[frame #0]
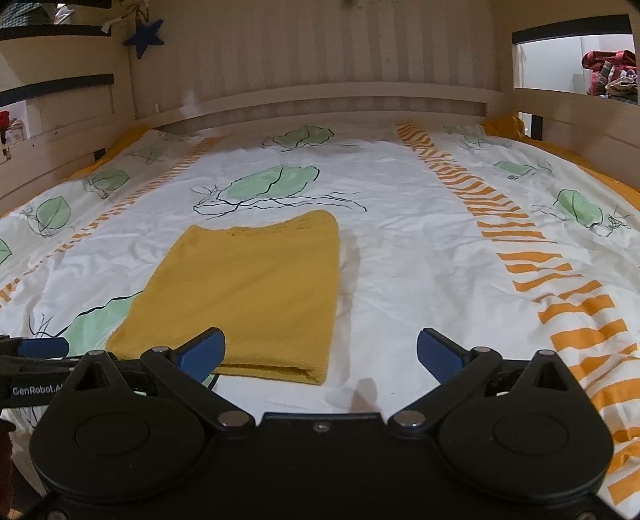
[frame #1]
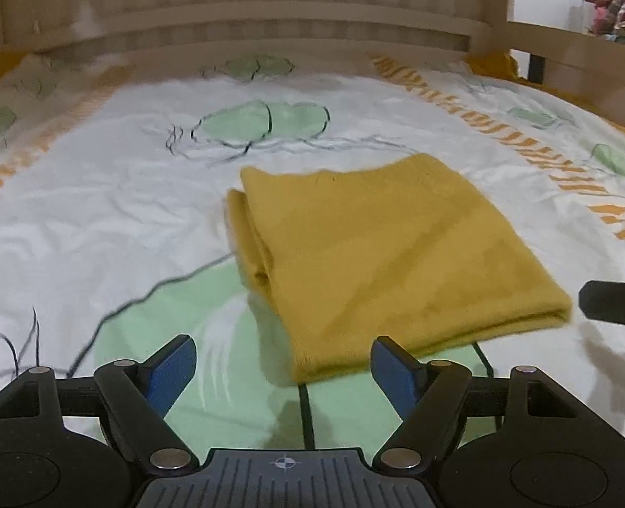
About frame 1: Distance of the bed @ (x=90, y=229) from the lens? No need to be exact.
13 inches or so.
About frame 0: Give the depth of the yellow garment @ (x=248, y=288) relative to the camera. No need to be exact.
It's about 10 inches away.
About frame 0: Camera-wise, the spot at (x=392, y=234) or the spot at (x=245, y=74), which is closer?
Looks like the spot at (x=392, y=234).
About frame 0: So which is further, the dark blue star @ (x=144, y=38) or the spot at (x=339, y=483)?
the dark blue star @ (x=144, y=38)
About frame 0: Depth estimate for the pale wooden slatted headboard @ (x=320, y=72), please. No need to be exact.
46 inches.
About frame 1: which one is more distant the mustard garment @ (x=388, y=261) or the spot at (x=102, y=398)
The more distant is the mustard garment @ (x=388, y=261).
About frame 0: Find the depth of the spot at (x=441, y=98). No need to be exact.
Roughly 45 inches.
